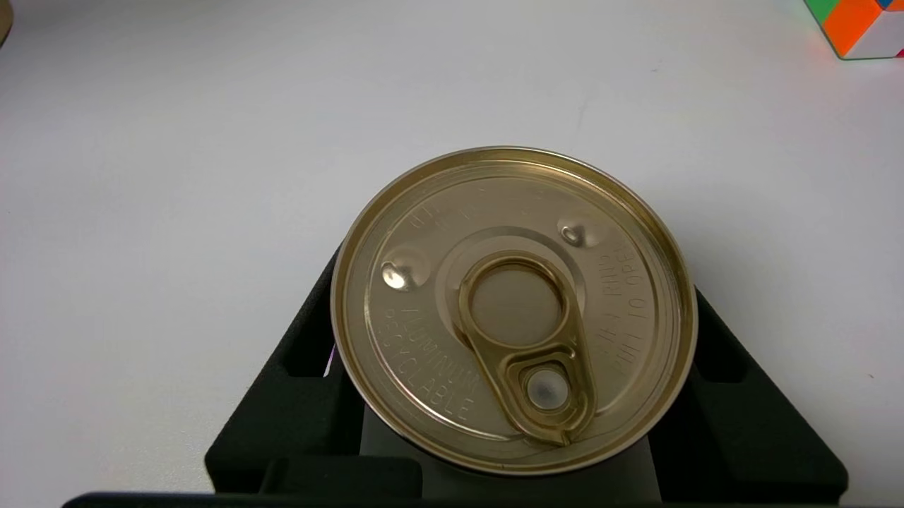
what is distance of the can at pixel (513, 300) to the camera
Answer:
9.2 cm
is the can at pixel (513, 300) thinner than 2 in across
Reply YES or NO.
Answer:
NO
